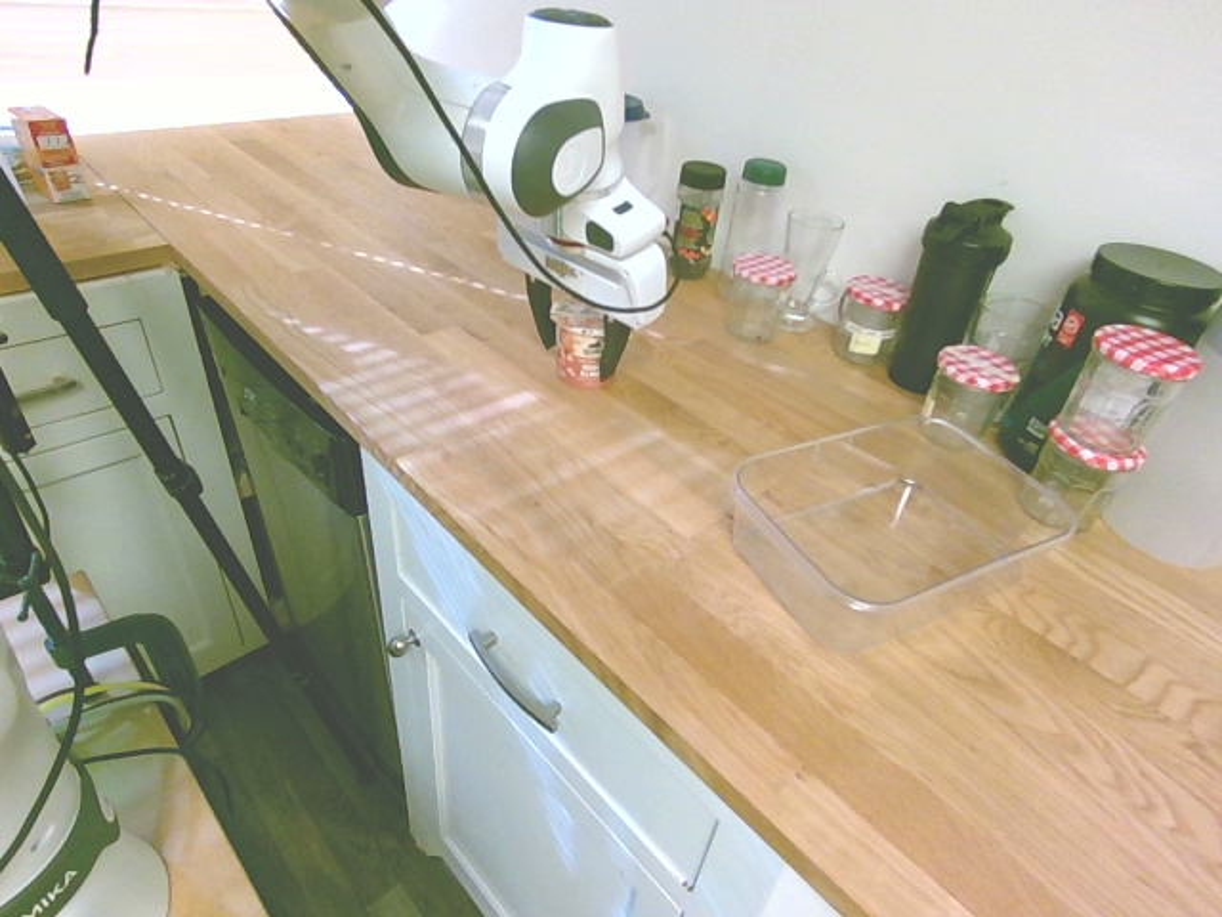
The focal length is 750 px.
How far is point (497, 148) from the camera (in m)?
0.543
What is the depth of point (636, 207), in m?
0.673
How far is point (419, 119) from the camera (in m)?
0.566
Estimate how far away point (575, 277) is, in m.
0.736
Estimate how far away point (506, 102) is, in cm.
54.4
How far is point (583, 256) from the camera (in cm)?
71.5
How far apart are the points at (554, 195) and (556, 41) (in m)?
0.113
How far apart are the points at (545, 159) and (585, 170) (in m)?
0.051
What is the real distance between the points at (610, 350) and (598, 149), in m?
0.226
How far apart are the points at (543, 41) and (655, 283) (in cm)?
22.0
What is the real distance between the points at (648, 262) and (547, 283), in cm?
15.3
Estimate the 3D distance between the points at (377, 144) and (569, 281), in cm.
22.3
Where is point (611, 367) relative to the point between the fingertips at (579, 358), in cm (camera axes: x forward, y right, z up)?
-3.4, 3.6, -1.5
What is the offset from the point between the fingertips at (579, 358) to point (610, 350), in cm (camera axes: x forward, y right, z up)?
-6.1, 3.4, 0.0
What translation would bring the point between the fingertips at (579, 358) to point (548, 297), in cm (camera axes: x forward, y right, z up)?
-3.0, -3.2, 6.2
